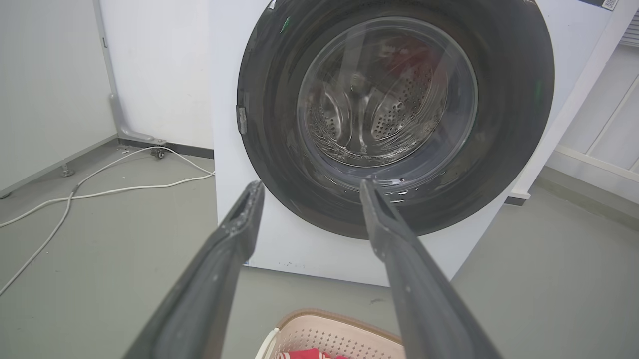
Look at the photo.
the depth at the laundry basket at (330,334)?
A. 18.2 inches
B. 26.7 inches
A

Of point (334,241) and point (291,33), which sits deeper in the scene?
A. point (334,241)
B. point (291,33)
A

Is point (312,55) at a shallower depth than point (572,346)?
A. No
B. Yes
B

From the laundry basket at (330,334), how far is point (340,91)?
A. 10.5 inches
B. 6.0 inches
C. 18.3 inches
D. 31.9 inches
C

